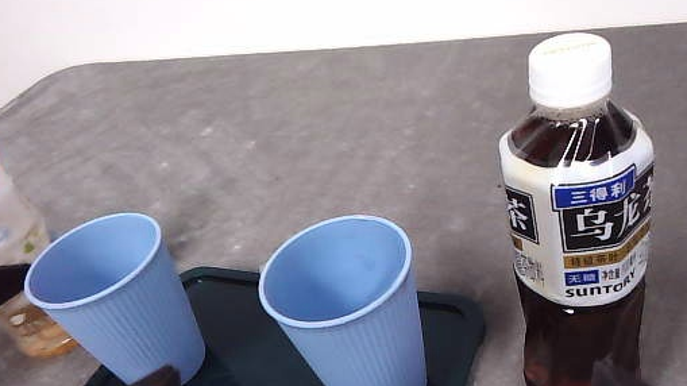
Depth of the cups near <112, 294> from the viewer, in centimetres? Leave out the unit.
34.5
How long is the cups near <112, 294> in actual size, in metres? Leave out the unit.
0.122
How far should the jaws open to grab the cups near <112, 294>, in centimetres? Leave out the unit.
7.7
